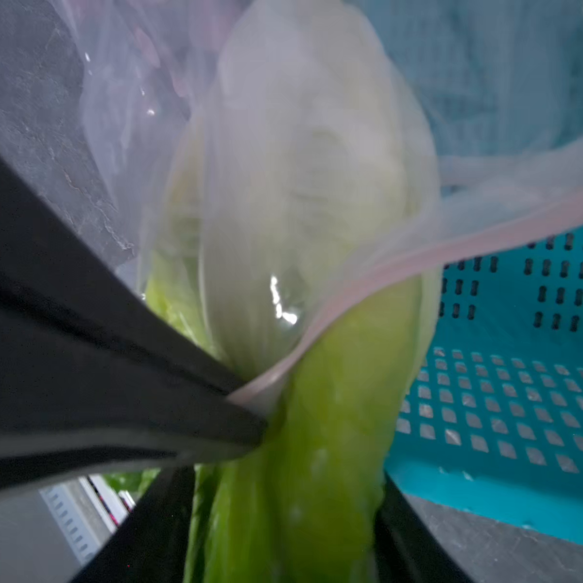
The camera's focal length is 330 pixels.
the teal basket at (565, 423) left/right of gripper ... right
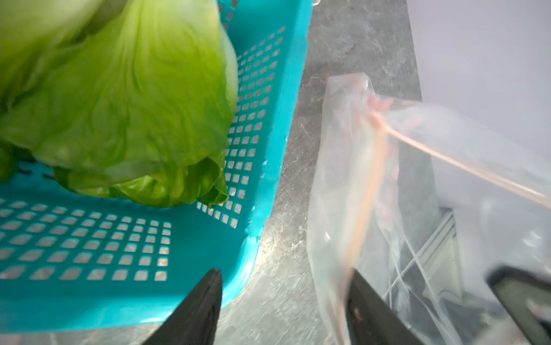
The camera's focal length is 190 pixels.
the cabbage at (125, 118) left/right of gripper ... left
